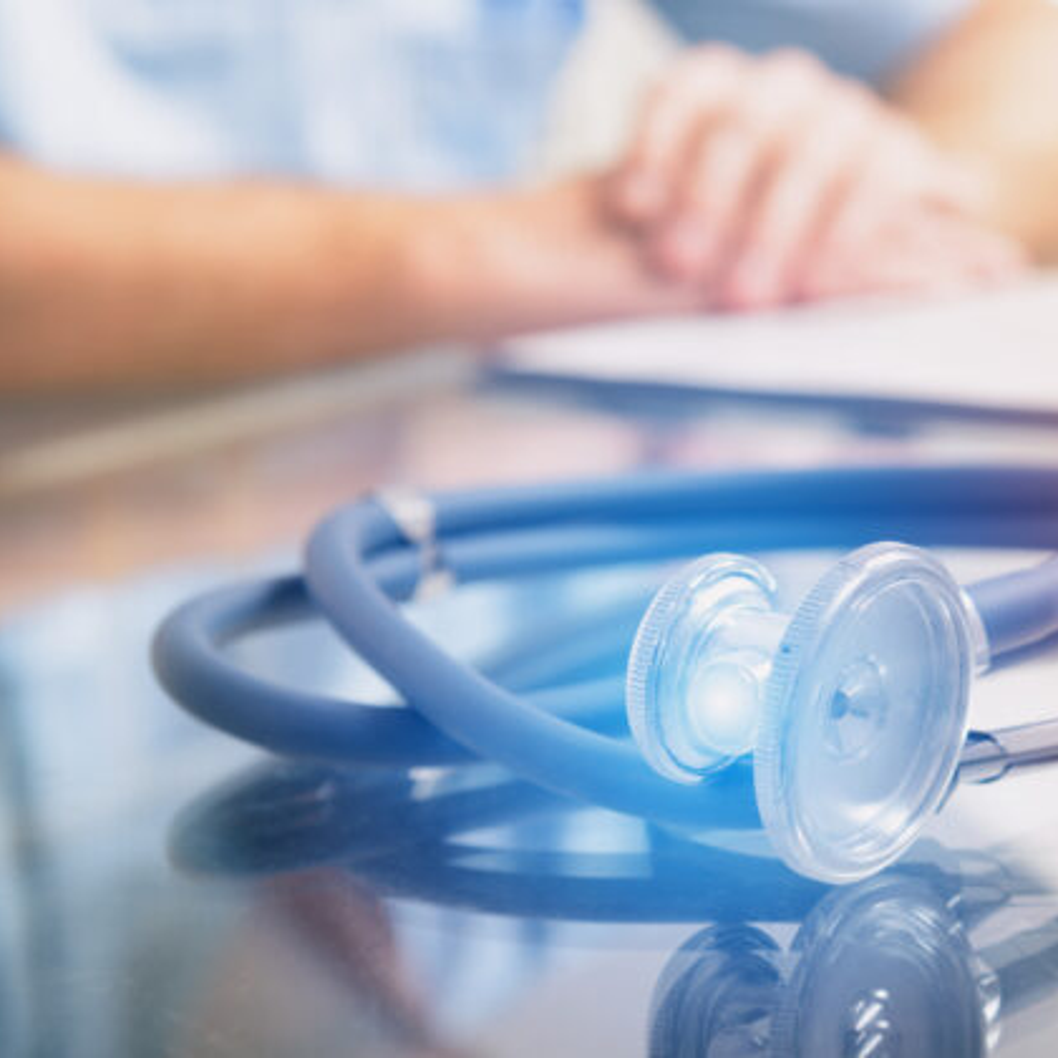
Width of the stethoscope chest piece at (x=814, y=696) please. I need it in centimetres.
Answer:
4.5 centimetres wide.
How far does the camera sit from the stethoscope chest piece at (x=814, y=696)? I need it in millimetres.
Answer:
The camera is 391 millimetres from the stethoscope chest piece at (x=814, y=696).
